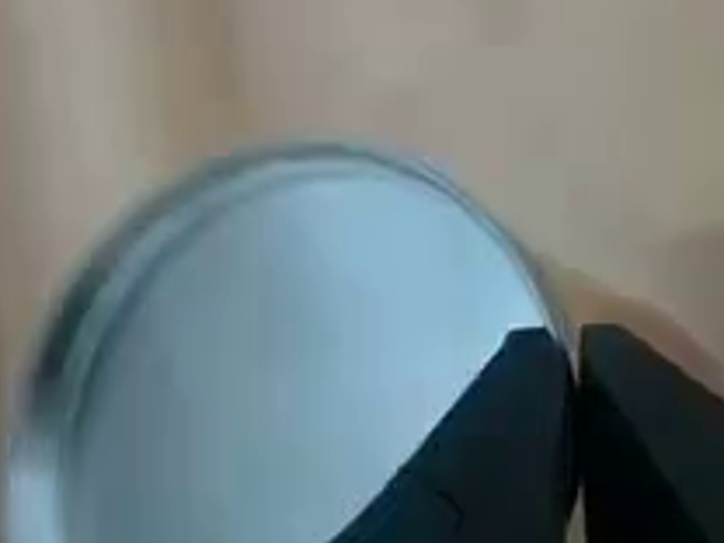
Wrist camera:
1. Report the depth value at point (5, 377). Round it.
About 32cm.
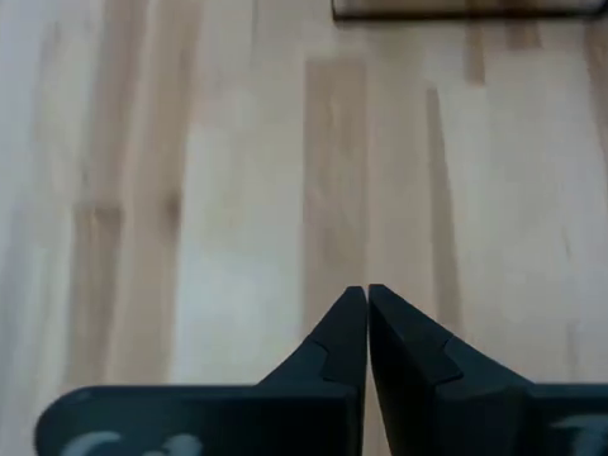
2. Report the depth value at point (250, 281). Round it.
About 28cm.
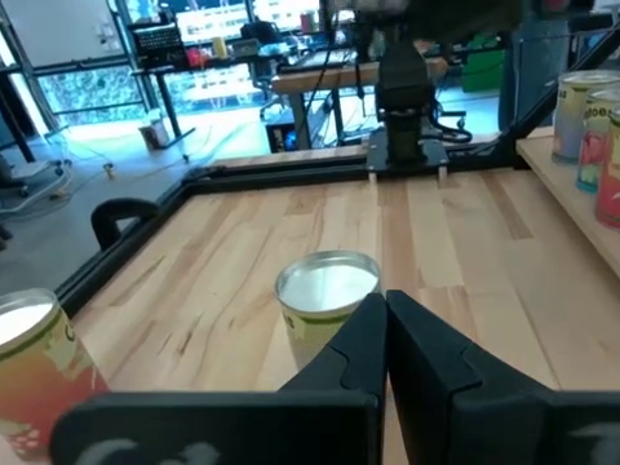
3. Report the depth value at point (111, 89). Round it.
About 429cm.
